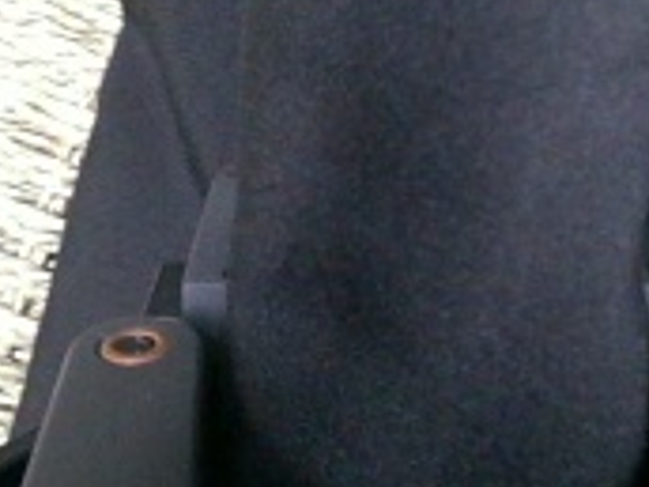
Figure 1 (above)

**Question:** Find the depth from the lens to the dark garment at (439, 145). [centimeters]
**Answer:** 6.5

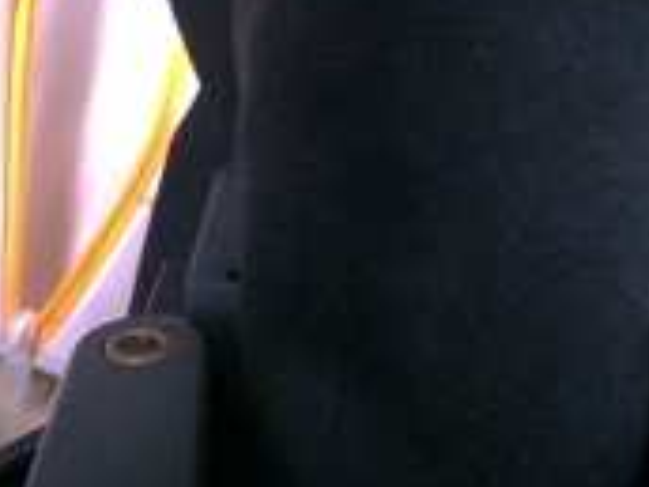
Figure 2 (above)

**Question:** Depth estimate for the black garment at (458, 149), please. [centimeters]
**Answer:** 6.4

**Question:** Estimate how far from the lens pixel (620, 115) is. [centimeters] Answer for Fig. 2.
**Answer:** 6.5

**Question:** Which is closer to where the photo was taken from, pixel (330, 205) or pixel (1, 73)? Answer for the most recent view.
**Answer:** pixel (330, 205)

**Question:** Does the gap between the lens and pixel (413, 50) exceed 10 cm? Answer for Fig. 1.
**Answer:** no

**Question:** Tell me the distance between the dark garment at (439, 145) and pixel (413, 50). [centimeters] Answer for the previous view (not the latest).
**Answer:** 0.8

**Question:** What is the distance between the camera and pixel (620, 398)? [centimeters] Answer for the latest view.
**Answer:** 6.9

